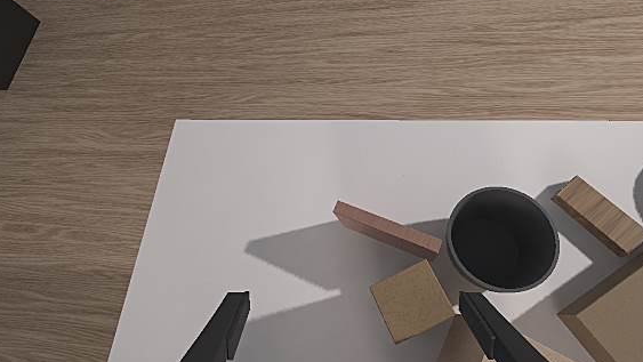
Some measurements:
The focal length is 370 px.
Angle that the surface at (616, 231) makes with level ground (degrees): 0 deg
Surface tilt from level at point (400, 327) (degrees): 0 deg
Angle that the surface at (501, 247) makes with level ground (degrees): 0 deg
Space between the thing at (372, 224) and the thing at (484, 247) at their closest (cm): 0.5 cm
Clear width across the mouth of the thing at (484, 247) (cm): 9.8 cm
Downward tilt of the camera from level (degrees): 69 deg
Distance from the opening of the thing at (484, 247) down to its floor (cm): 8.6 cm
